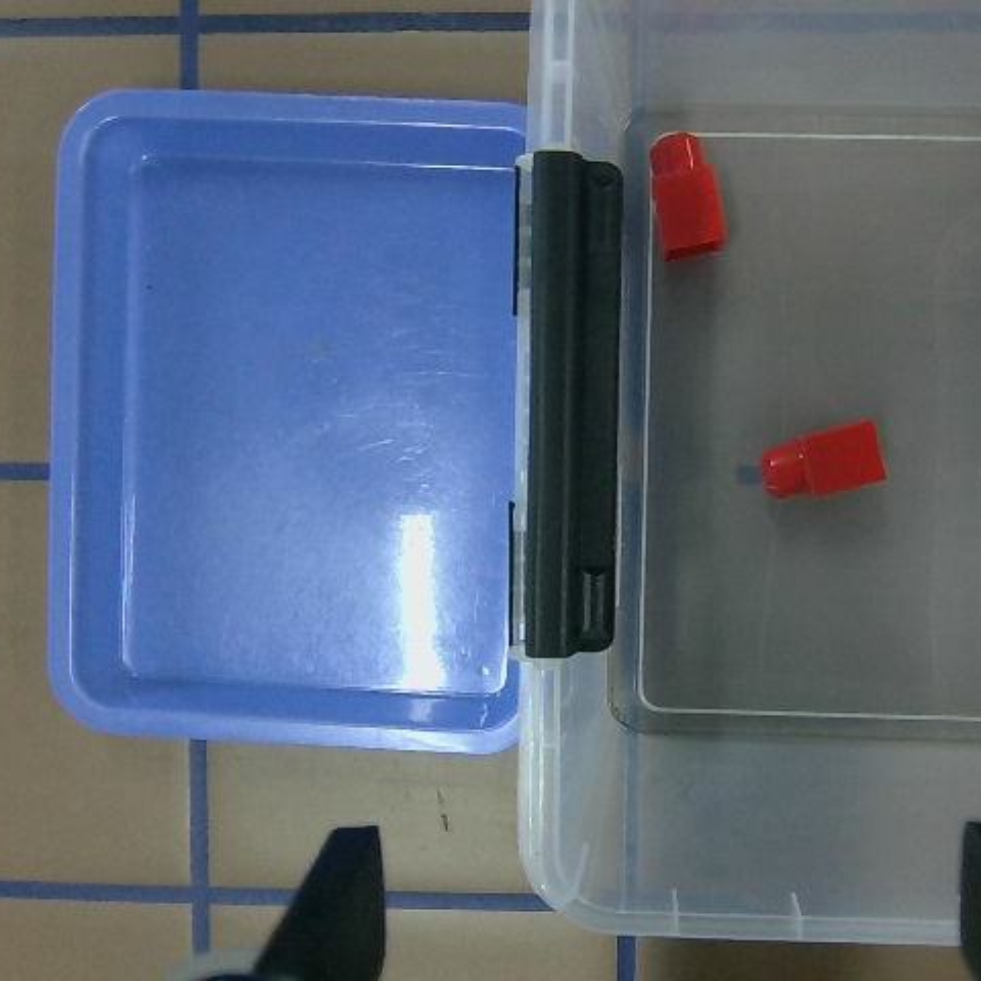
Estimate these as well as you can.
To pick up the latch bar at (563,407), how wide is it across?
~3.2 centimetres
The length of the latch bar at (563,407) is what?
~17.6 centimetres
